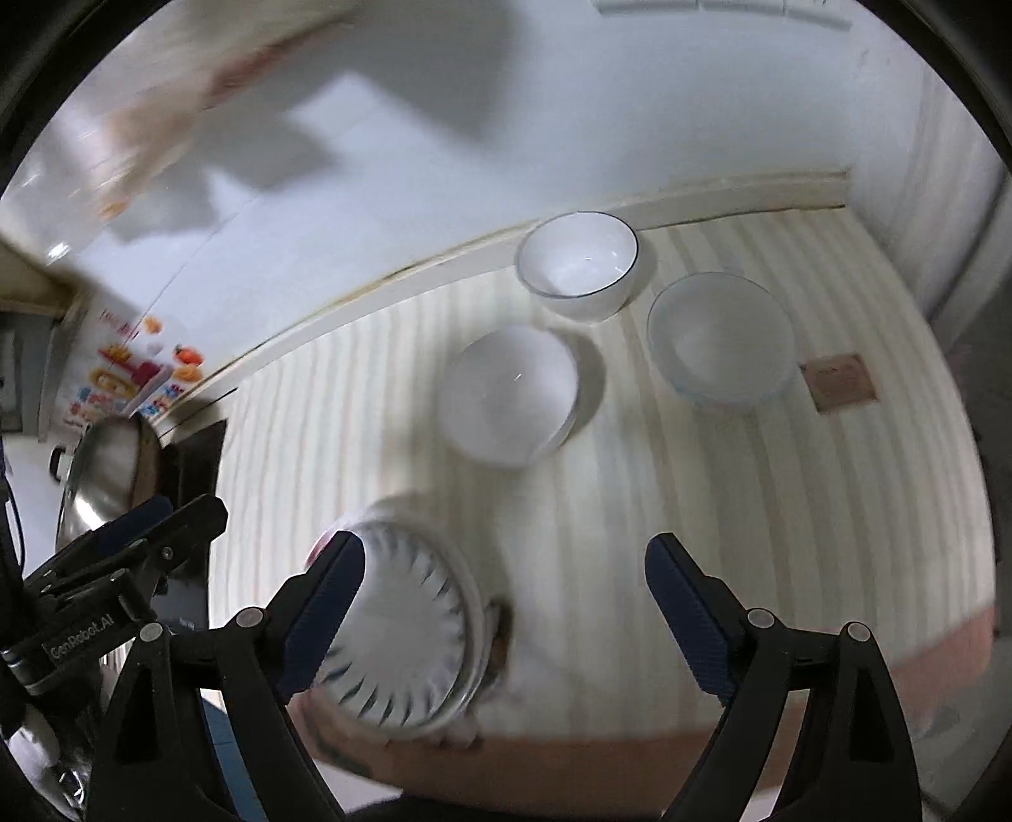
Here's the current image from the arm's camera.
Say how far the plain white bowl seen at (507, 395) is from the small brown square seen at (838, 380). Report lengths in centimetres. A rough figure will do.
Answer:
about 32 cm
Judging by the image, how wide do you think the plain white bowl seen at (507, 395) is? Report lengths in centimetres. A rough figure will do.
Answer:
about 12 cm
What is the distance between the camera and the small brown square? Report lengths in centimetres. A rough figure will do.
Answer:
about 26 cm
